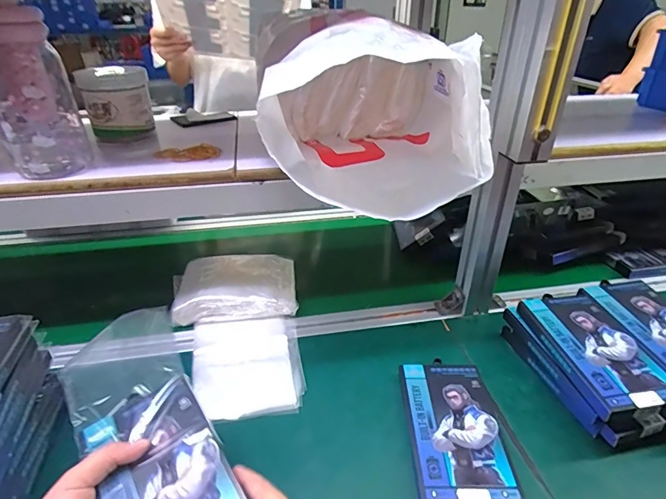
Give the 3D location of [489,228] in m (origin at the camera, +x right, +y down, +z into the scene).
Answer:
(0.204, -0.028, 0.547)

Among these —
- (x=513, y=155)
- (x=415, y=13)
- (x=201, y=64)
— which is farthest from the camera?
(x=201, y=64)

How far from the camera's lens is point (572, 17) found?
38.1 centimetres

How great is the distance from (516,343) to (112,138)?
613 mm

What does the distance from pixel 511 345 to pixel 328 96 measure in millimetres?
415

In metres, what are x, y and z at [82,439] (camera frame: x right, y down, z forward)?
(-0.218, 0.166, 0.365)

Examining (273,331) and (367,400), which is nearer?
(367,400)

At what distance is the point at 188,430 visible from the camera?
358 millimetres

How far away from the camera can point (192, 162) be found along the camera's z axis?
0.514 m

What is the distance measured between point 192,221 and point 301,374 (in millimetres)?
485

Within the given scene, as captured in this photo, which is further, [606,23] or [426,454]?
[606,23]

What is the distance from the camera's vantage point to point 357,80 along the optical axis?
1.825 ft

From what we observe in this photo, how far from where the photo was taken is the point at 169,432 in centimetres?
35.8

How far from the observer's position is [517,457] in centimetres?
42.7

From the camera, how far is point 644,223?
766 millimetres

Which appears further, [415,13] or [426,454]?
[415,13]

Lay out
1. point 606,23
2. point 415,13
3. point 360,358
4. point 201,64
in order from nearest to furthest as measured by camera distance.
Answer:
1. point 360,358
2. point 415,13
3. point 201,64
4. point 606,23

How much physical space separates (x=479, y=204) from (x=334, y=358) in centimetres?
27.4

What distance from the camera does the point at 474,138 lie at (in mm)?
406

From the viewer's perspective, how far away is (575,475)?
419 mm

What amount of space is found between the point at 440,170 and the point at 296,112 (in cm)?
21.4

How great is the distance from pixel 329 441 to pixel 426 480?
10.5 centimetres

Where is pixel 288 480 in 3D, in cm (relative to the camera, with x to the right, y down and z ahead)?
(-4.3, 22.7, 41.1)
